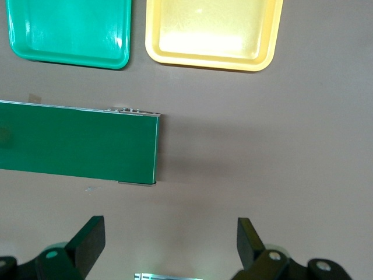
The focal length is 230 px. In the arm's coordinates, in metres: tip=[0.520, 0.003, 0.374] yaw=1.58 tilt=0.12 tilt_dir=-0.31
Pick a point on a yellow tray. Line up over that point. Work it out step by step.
Yellow tray: pixel (213, 26)
Going straight down, the gripper lands at: (187, 130)
Gap right in the picture ≈ 0.059 m
Gap up in the picture ≈ 0.222 m
Picture right, in the arm's axes = (cos(yaw), sin(yaw)) = (cos(1.58), sin(1.58)) = (-0.009, 1.000)
Picture up, in the arm's axes = (-sin(yaw), cos(yaw)) = (-1.000, -0.009)
Move = gap right × picture right + gap up × picture up = 0.059 × (-0.009, 1.000) + 0.222 × (-1.000, -0.009) = (-0.223, 0.057) m
New position = tip + move = (0.520, 0.003) + (-0.223, 0.057) = (0.297, 0.060) m
Length of the move = √((-0.223)² + 0.057²) = 0.230 m
Lined up already (within 0.02 m)? 0.230 ≥ 0.02, so no
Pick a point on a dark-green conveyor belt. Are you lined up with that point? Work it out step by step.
Dark-green conveyor belt: pixel (76, 140)
Going straight down, the gripper lands at: (187, 130)
Gap right in the picture ≈ -0.232 m
Gap up in the picture ≈ -0.007 m
Picture right, in the arm's axes = (cos(yaw), sin(yaw)) = (cos(1.58), sin(1.58)) = (-0.009, 1.000)
Picture up, in the arm's axes = (-sin(yaw), cos(yaw)) = (-1.000, -0.009)
Move = gap right × picture right + gap up × picture up = -0.232 × (-0.009, 1.000) + (-0.007) × (-1.000, -0.009) = (0.009, -0.232) m
New position = tip + move = (0.520, 0.003) + (0.009, -0.232) = (0.529, -0.229) m
Length of the move = √(0.009² + (-0.232)²) = 0.232 m
Lined up (within 0.02 m)? 0.232 ≥ 0.02, so no
